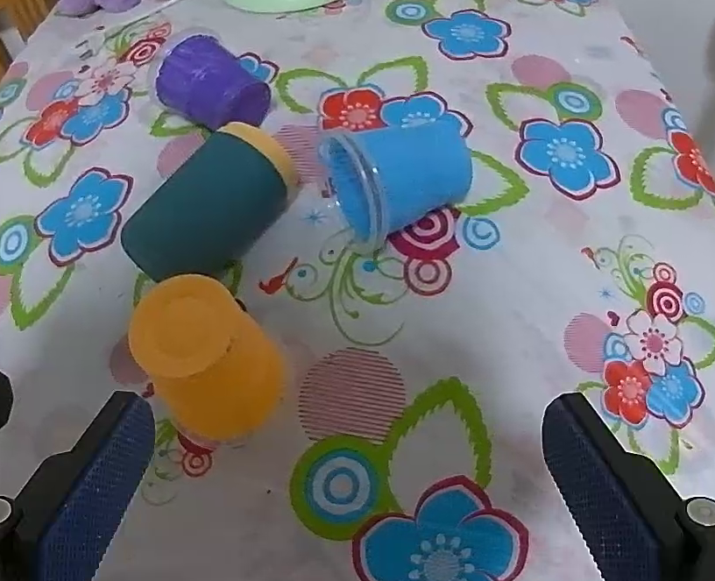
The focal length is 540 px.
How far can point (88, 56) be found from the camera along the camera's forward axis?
0.501 m

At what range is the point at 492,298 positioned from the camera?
315mm

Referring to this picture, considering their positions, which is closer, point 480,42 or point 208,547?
point 208,547

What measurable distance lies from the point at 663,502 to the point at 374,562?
0.199 meters

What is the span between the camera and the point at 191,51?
0.368m

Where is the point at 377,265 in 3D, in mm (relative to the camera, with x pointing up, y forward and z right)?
(15, 334, 12)

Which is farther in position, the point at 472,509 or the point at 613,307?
the point at 613,307

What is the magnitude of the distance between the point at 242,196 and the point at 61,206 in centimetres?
18.3

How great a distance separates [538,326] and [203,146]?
233 millimetres

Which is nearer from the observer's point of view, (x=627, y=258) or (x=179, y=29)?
(x=627, y=258)

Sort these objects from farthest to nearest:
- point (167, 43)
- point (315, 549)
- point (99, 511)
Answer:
point (167, 43), point (315, 549), point (99, 511)

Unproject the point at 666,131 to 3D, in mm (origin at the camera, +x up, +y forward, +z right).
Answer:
(127, 380, 257)

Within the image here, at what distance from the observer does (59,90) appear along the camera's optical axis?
47.4cm

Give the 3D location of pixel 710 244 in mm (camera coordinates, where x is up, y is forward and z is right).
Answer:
(28, 320, 248)

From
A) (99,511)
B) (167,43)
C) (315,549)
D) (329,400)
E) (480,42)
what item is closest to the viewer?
(99,511)

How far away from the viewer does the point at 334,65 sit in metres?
0.445

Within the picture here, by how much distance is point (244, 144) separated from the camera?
319mm

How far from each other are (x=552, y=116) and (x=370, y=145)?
190 millimetres

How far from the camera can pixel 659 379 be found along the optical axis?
0.906 ft

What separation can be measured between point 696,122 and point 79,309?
3.284ft

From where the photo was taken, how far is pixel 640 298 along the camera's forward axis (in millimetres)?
305

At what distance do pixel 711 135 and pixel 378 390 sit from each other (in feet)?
3.046

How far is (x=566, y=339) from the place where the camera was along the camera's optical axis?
0.974ft
